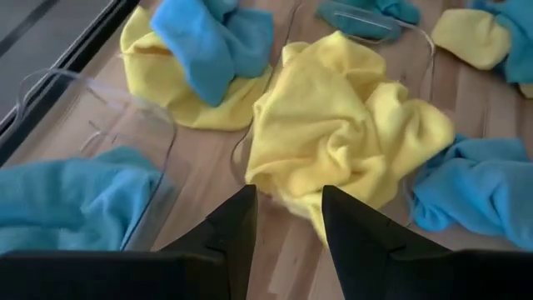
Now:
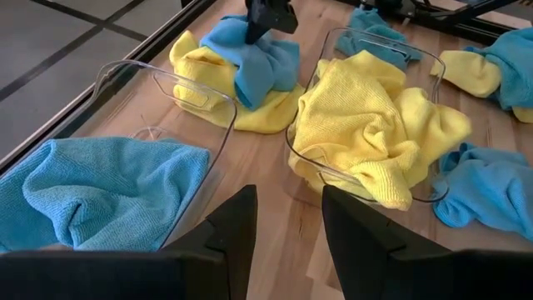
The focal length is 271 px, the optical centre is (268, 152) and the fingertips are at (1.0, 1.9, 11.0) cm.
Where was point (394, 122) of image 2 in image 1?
[364, 128]
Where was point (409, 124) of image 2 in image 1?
[382, 130]
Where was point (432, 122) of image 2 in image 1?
[408, 128]
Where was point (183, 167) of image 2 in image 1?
[123, 196]
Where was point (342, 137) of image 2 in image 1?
[303, 149]
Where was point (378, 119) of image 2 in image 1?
[345, 126]
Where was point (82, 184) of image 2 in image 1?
[13, 224]
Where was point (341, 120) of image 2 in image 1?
[301, 130]
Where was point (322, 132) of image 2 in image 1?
[279, 147]
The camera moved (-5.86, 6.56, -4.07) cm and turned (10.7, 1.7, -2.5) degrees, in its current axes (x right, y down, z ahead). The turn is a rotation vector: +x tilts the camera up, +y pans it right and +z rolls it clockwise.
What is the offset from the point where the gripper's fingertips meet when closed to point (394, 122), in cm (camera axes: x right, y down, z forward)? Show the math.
Same point in image 1: (364, 128)
Lens distortion: small
With the camera's turn undone = (364, 128) rotated by (-10.7, -1.7, 2.5) degrees = (355, 183)
Shift in y = 183 - 122 = 61 px
Pixels from centre = 183 - 152 = 31 px
Depth = (focal length * move down - pixels from centre * move ahead) / shift = (271 * 6.56 - 31 * (-4.07)) / 61 = (1777.76 - (-126.17)) / 61 = 1903.93 / 61 = 31.2 cm
Right of the camera ≈ 14.7 cm
Down from the camera ≈ -3.5 cm
Offset = (right, down, depth) - fingertips = (14.7, -3.5, 31.2) - (1.0, 1.9, 11.0) = (13.7, -5.4, 20.2) cm
Would the fingertips close on that exact spot? no
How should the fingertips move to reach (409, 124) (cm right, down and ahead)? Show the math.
Same point in image 1: (382, 130)
Lens distortion: small
With the camera's turn undone = (382, 130) rotated by (-10.7, -1.7, 2.5) degrees = (373, 186)
Shift in y = 186 - 124 = 62 px
Pixels from centre = 186 - 152 = 34 px
Depth = (focal length * move down - pixels from centre * move ahead) / shift = (271 * 6.56 - 34 * (-4.07)) / 62 = (1777.76 - (-138.38)) / 62 = 1916.14 / 62 = 30.9 cm
Right of the camera ≈ 16.2 cm
Down from the camera ≈ -3.2 cm
Offset = (right, down, depth) - fingertips = (16.2, -3.2, 30.9) - (1.0, 1.9, 11.0) = (15.2, -5.1, 19.9) cm
Would the fingertips close on that exact spot? no
